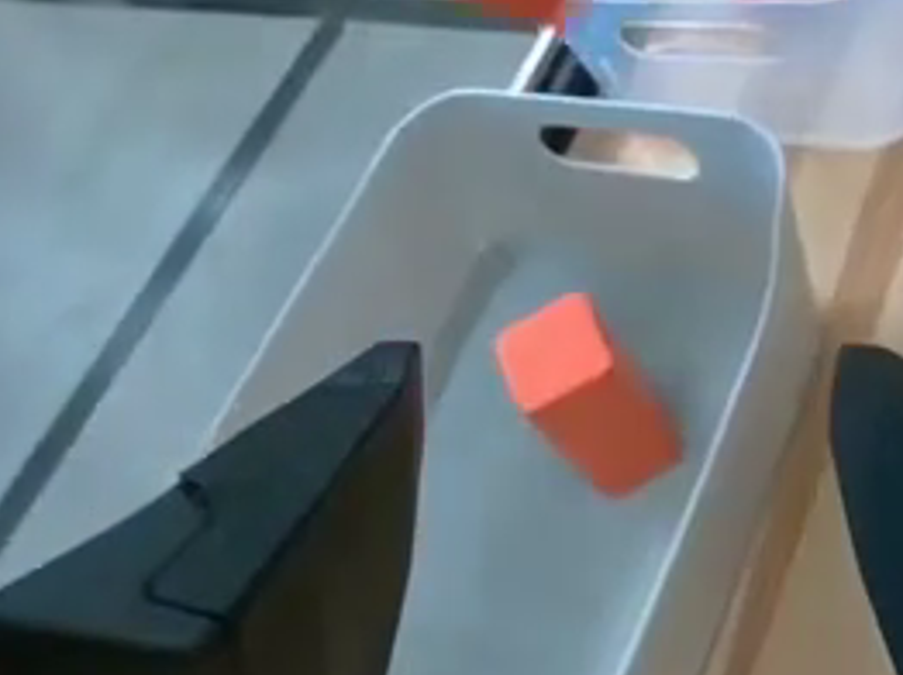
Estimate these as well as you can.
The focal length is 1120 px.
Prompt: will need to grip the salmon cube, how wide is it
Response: 3.2 cm

